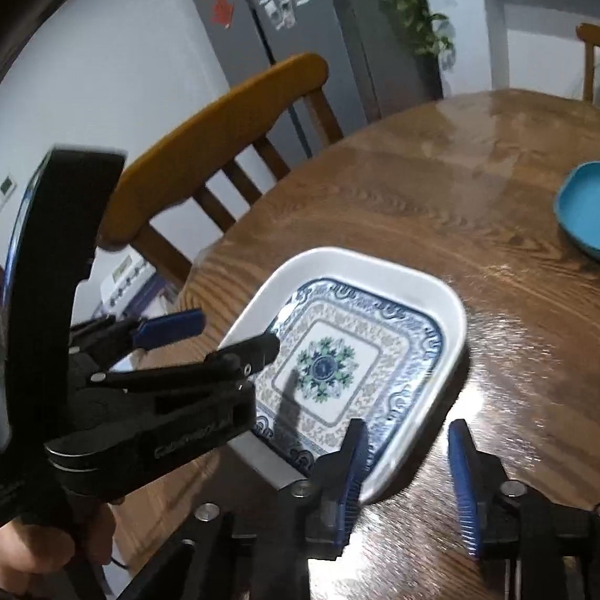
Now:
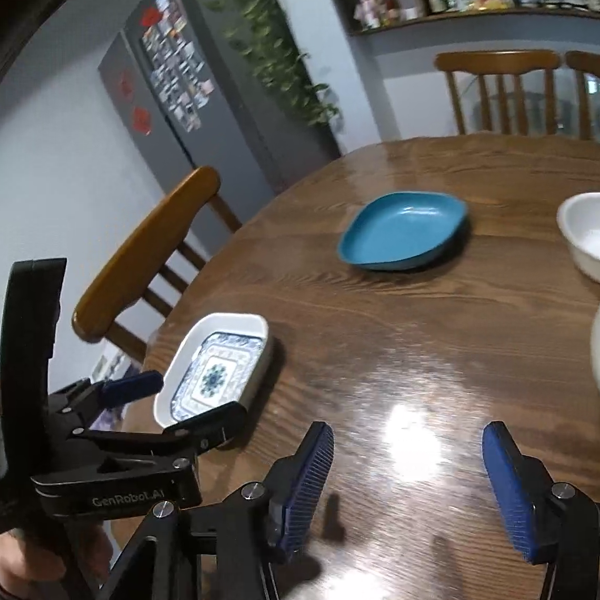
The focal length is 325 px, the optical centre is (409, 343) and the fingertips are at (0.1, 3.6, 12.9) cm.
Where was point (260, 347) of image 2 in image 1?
[429, 333]
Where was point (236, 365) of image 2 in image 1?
[375, 352]
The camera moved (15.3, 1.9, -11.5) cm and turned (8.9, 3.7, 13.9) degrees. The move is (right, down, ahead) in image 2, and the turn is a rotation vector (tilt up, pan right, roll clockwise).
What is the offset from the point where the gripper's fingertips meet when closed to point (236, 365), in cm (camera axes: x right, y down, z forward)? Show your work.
In image 1: (375, 352)
Lens distortion: too large to triangulate
Depth: about 30.2 cm
Right of the camera: about -17.9 cm
Down from the camera: about 2.2 cm
From the fingertips = (right, down, depth) - fingertips = (-17.9, 2.2, 30.2) - (0.1, 3.6, 12.9) = (-18.0, -1.4, 17.3) cm
Would the fingertips close on that exact spot? no
